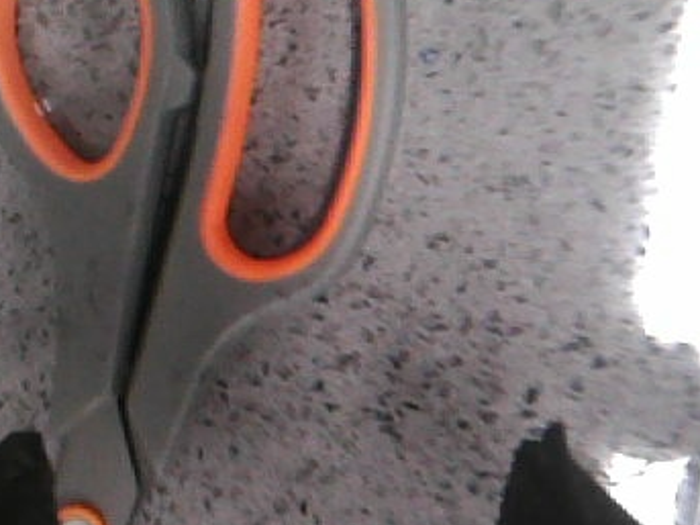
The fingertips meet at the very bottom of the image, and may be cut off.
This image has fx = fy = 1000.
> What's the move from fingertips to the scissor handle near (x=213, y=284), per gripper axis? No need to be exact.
left: 1 cm, up: 0 cm and forward: 6 cm
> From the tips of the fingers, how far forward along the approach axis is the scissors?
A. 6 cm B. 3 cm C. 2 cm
A
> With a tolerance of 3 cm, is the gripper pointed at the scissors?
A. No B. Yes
B
